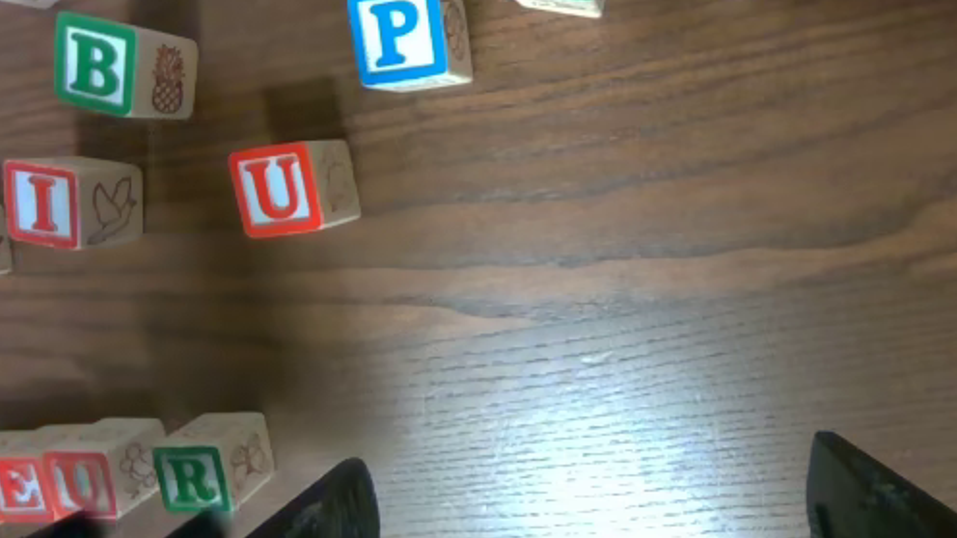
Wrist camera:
Horizontally, the block at (x=406, y=14) is offset from the gripper to the left.
Measured sideways from the fingers, the position of the pineapple drawing at (x=168, y=62) is 14.8 centimetres left.
Lining up the fingers on the red-edged cube at (x=294, y=178) means moving them 9.6 centimetres left and 1.1 centimetres up.
To line the gripper up with the block at (x=406, y=14) in its own frame, it must move 6.3 centimetres up.
The gripper-frame vertical offset from the gripper line to the pineapple drawing at (x=168, y=62) comes out to 4.6 centimetres up.
